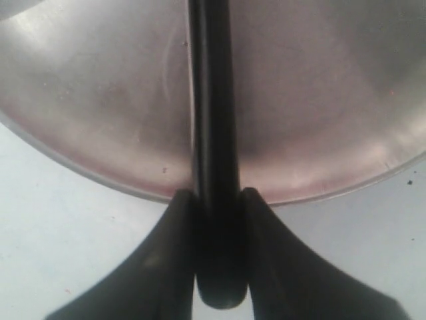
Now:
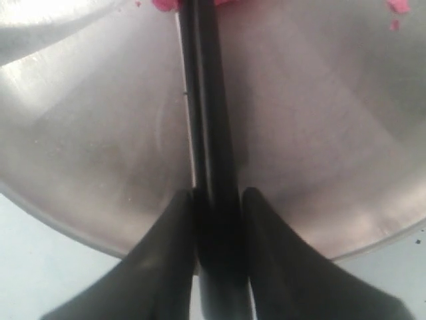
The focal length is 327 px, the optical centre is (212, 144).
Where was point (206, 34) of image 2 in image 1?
out of view
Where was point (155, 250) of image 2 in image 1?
on the gripper
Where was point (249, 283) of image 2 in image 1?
on the gripper
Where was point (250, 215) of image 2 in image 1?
on the gripper
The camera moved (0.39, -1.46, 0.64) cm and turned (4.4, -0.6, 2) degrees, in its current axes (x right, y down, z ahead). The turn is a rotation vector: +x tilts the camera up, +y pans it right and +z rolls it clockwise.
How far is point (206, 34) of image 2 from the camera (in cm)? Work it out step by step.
Match in image 1: out of view, so can't triangulate
Estimated depth ≈ 12.2 cm
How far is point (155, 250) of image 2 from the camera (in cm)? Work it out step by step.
Match in image 1: it moves with the camera, so can't triangulate
Estimated depth ≈ 8.2 cm
